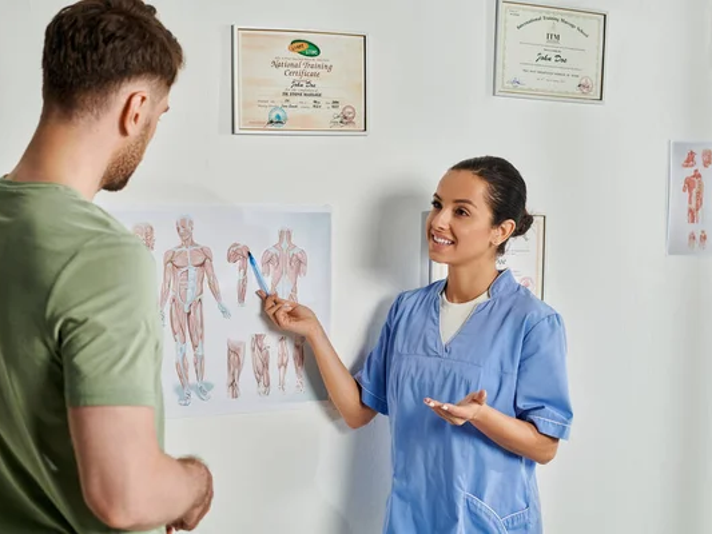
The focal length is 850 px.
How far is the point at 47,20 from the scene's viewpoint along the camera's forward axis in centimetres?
136

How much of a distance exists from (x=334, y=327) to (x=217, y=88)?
18.9 inches

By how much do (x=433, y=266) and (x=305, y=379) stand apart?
33 cm

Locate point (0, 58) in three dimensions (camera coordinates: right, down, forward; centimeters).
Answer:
(-56, -33, 134)

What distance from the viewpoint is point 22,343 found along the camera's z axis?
2.85ft

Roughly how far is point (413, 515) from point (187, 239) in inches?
24.7

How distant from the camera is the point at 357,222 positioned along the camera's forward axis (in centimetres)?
159

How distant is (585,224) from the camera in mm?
1788

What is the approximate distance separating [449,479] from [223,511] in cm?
41

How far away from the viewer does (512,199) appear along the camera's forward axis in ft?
5.01

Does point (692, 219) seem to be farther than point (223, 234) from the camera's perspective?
Yes

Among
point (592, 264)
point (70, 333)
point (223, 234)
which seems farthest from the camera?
point (592, 264)

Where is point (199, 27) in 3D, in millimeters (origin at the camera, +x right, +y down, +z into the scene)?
(-266, -408, 1450)

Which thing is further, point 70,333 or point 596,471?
point 596,471

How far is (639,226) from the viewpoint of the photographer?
1.84 meters

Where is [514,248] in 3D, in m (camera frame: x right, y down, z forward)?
(0.32, -0.04, 1.71)

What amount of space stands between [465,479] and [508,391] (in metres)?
0.17

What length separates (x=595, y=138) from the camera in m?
1.78

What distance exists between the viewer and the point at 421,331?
5.00 ft

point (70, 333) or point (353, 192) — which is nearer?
point (70, 333)

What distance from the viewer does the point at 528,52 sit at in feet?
5.59

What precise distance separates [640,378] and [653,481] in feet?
0.78

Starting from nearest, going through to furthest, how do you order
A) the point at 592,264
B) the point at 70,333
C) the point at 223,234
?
the point at 70,333, the point at 223,234, the point at 592,264
